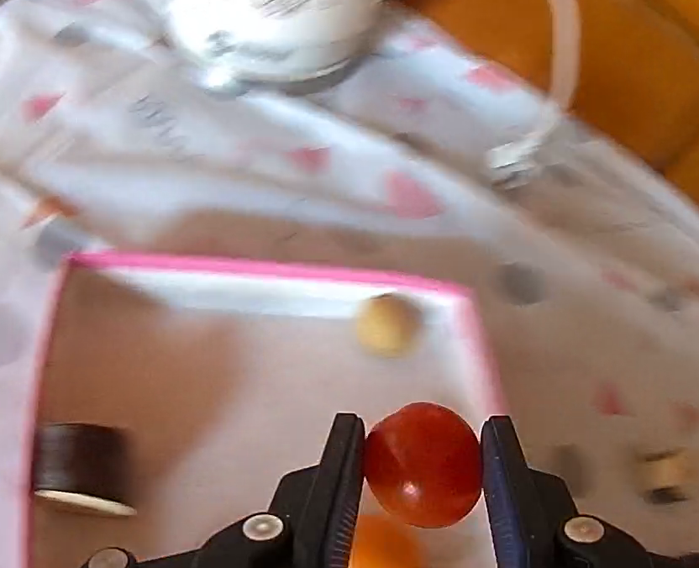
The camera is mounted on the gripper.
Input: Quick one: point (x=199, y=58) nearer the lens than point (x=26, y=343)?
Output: no
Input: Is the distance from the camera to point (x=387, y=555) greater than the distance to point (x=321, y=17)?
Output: no
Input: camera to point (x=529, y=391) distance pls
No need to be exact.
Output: around 26cm
